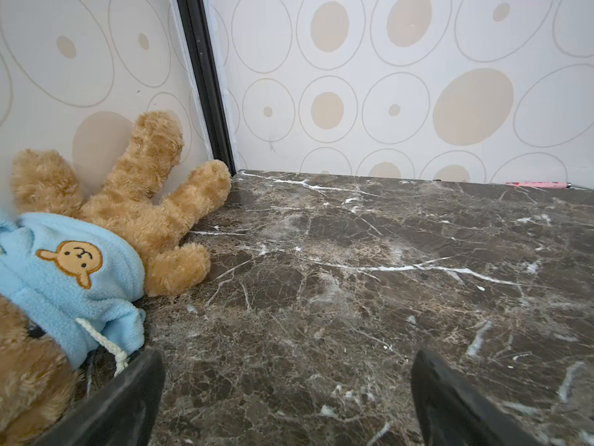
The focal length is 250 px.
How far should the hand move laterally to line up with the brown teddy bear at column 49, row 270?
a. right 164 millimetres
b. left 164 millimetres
b
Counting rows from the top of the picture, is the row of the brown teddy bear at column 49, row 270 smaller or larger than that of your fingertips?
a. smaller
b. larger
a
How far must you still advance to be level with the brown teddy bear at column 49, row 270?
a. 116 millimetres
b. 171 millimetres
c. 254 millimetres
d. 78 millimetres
d
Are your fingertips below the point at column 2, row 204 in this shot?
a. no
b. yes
b
